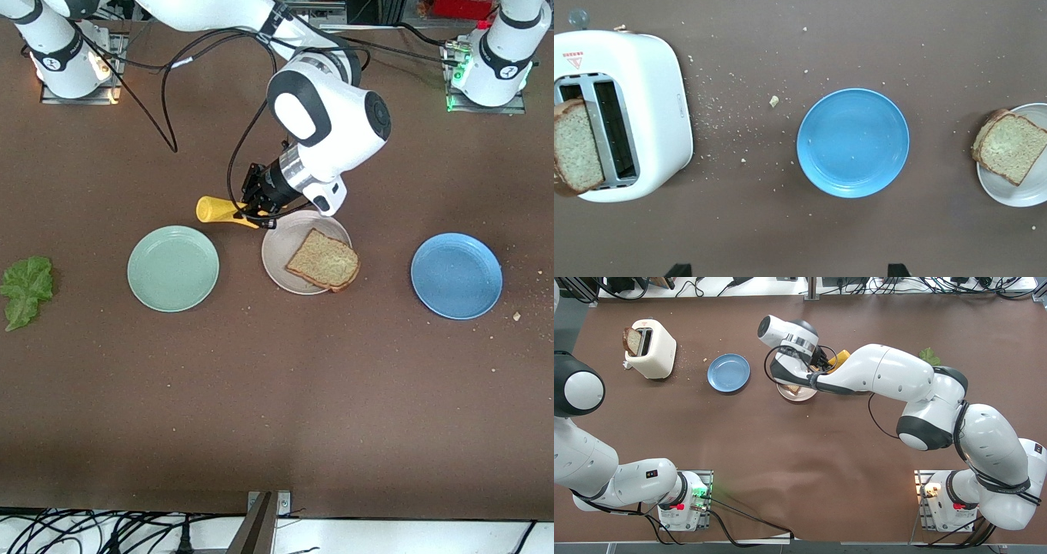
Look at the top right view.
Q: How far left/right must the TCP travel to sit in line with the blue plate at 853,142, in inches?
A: 3.2 inches to the right
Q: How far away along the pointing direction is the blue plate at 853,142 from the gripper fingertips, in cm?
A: 43.8 centimetres
